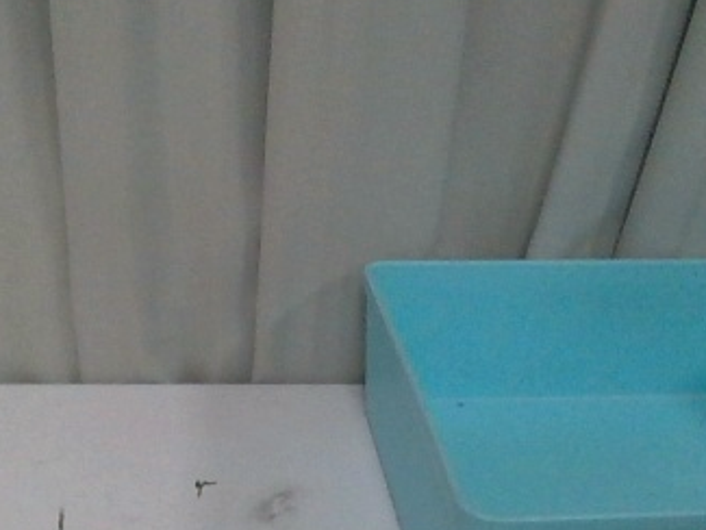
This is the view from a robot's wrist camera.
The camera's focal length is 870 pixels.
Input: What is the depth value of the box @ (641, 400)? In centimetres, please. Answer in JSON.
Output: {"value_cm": 61.0}
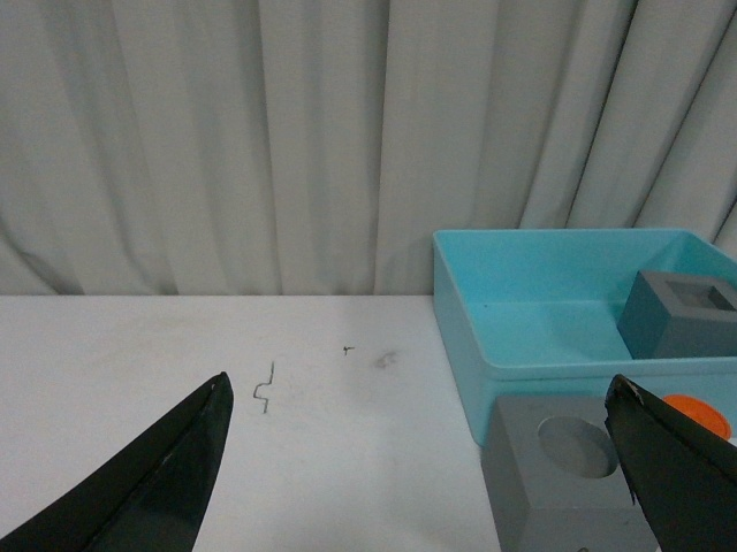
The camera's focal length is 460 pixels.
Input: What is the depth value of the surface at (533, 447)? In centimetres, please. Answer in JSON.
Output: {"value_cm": 30.2}
